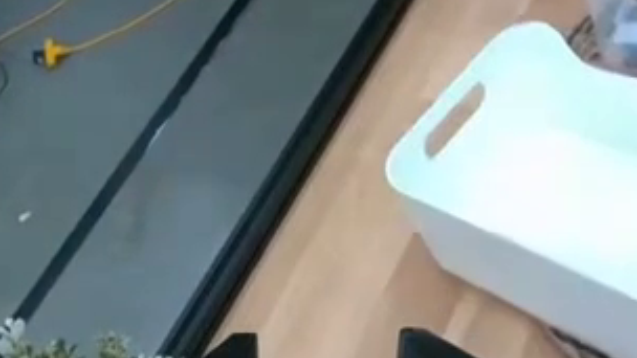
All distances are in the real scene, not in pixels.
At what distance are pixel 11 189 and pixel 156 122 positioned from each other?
1.966 ft

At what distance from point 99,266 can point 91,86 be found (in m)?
0.940

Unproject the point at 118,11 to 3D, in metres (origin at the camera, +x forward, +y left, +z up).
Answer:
(2.930, 0.869, 0.720)

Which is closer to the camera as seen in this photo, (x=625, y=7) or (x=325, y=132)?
(x=625, y=7)

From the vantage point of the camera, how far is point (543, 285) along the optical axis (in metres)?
0.348

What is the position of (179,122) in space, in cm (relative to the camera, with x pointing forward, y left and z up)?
(227.7, 47.4, 18.8)

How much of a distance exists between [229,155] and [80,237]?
0.538 metres

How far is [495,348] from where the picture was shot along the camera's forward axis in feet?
1.282

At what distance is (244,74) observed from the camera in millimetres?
2328

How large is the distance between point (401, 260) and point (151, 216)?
1658mm

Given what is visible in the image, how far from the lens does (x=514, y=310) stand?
404mm

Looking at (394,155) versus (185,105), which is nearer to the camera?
(394,155)

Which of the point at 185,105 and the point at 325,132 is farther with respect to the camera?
the point at 185,105

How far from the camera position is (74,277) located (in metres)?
1.962

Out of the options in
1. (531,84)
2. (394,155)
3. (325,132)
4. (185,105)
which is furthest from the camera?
(185,105)

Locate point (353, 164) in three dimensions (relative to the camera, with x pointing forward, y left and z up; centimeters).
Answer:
(52.8, -2.5, 1.0)

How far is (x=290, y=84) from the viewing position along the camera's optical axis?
7.245 ft

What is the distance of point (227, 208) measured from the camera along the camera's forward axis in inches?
76.09

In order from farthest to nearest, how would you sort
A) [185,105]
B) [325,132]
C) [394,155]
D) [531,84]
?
[185,105] → [325,132] → [531,84] → [394,155]

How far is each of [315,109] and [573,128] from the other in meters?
0.196

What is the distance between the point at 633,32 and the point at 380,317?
9.94 inches

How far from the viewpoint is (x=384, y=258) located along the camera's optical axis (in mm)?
459

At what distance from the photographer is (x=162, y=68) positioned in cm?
253.3
